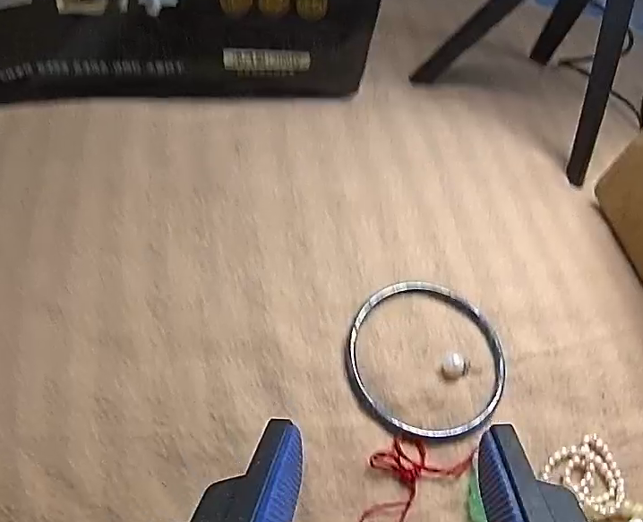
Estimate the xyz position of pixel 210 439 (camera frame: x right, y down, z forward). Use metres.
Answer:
(-0.041, 0.064, 0.190)

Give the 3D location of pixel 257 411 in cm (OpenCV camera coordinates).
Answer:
(-2.5, 5.5, 20.0)

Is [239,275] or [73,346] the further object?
[239,275]

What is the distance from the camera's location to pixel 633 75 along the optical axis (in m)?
0.43

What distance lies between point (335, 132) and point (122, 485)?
20.6 cm

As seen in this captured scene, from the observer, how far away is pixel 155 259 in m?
0.23

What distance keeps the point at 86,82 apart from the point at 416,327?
0.22m

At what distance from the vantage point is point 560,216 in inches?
11.61

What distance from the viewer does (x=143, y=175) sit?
0.25 meters

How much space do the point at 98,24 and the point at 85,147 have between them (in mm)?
66

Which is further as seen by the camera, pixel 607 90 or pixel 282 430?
pixel 607 90

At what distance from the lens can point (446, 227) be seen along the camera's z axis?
27.0 centimetres

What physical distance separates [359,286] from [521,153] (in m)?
0.15

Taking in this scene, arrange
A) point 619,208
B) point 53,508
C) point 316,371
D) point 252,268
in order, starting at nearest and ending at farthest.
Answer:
point 53,508 < point 316,371 < point 252,268 < point 619,208

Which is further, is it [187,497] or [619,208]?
[619,208]

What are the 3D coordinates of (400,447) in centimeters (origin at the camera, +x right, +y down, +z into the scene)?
(2.9, 7.1, 20.0)

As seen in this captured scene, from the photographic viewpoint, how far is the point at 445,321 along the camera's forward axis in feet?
0.78

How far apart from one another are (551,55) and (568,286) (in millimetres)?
220

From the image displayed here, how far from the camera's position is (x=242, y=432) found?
194 mm

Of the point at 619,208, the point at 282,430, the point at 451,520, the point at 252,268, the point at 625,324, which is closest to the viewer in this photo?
the point at 282,430

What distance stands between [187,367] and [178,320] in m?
0.02

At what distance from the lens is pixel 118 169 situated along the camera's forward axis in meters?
0.25

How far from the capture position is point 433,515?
0.19 meters
